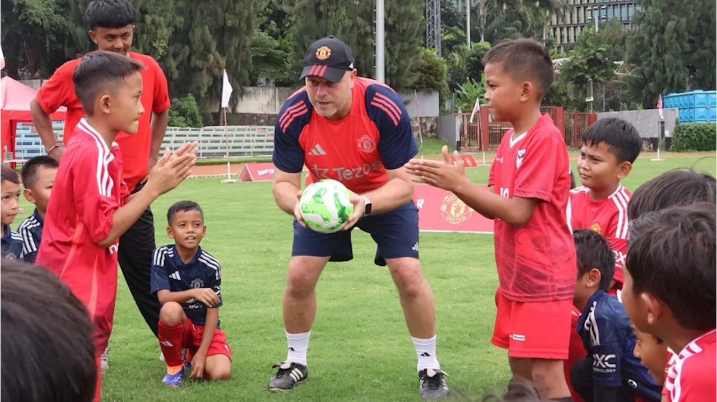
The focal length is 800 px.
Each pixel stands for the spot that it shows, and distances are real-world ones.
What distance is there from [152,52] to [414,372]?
3945 cm

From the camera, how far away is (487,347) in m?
6.41

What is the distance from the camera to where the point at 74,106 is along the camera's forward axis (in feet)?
18.5

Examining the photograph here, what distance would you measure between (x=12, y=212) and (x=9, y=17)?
1547 inches

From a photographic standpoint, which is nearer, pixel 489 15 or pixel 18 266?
pixel 18 266

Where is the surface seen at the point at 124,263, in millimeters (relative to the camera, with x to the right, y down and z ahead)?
(-1714, 459, 5883)

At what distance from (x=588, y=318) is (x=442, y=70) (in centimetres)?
4887

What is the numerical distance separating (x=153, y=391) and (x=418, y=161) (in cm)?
259

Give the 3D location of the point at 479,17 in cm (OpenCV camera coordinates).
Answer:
(1170, -1775, 7800)

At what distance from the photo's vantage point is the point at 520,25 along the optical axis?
2945 inches

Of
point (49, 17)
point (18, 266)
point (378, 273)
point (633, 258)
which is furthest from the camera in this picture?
point (49, 17)

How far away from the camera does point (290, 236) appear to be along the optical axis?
12945 mm

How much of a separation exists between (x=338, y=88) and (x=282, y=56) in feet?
166

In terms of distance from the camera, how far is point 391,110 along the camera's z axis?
5430 millimetres

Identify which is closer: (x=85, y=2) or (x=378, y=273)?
(x=378, y=273)

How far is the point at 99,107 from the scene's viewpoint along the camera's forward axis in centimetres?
436

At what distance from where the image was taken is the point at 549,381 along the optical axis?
421cm

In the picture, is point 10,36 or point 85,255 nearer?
point 85,255

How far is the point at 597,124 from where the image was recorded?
5.32 m

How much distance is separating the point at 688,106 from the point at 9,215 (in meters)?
47.2

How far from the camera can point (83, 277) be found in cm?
419

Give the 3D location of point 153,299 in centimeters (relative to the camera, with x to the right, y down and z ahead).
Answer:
(-152, 73, 596)

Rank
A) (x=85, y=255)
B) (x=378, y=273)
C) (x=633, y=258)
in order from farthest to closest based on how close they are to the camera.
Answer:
(x=378, y=273) → (x=85, y=255) → (x=633, y=258)
